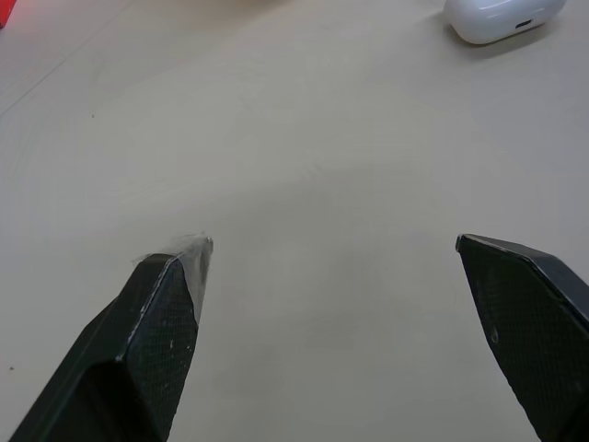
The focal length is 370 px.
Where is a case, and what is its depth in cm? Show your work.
Position in the image: (504, 16)
Opposite edges: (446, 22), (547, 22)
Apparent size = 547 − 446 = 101 px
Real size ≈ 4.8 cm
Distance = focal length × real size ÷ apparent size = 370 × 4.8 ÷ 101 = 17.6 cm
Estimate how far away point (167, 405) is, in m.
0.069
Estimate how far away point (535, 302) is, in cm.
6.9
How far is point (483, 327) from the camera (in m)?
0.087
